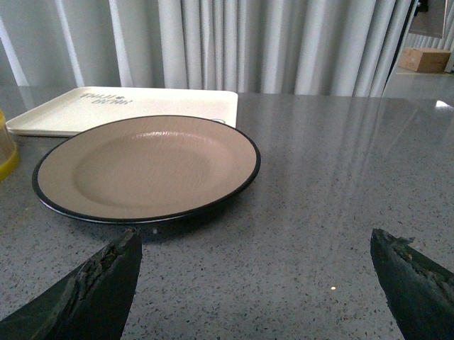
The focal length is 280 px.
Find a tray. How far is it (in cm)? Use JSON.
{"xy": [142, 103], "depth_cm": 63.7}
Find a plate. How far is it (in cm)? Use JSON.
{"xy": [145, 166], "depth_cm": 33.9}
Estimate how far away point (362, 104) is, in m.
0.671
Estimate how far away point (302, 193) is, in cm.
33.6
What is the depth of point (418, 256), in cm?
8.2
